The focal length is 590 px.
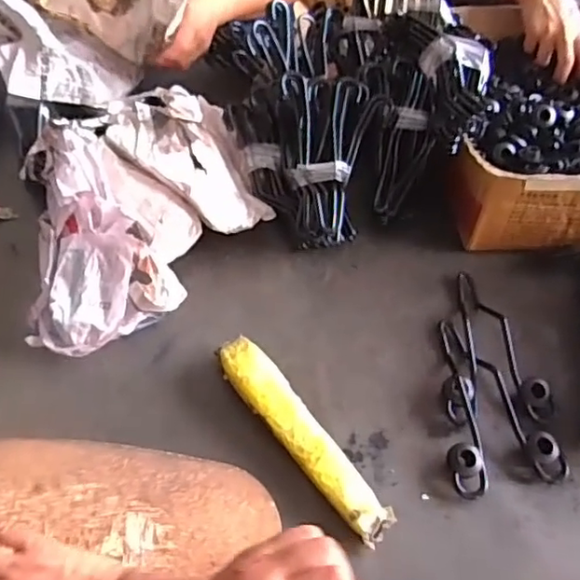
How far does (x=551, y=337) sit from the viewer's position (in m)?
0.708

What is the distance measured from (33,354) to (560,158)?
703mm

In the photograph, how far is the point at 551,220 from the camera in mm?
736

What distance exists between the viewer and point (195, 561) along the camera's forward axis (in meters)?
0.515

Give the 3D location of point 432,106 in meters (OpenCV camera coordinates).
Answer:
(0.179, -0.231, 0.737)

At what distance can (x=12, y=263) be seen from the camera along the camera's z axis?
28.98 inches

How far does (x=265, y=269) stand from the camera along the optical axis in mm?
736

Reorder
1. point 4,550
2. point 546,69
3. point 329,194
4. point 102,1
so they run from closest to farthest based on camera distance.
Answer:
point 4,550 < point 329,194 < point 102,1 < point 546,69

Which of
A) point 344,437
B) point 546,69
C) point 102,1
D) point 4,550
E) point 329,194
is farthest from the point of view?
point 546,69

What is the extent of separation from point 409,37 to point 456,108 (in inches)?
5.62

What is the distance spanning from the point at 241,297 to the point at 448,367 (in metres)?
0.255

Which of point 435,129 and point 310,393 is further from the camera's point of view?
point 435,129

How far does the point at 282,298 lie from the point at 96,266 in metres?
0.217

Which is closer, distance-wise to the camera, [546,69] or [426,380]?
[426,380]

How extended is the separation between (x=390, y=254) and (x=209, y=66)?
44.6 cm

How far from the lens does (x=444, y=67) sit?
70.8cm

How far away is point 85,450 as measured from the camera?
57.6 centimetres

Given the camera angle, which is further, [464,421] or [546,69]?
[546,69]

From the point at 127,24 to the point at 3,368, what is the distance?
501 mm

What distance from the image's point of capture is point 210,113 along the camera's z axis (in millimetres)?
780

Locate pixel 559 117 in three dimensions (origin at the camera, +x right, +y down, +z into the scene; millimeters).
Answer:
(376, -241, 815)

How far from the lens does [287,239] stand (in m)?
0.765

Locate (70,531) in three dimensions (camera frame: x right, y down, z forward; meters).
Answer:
(-0.197, 0.217, 0.526)
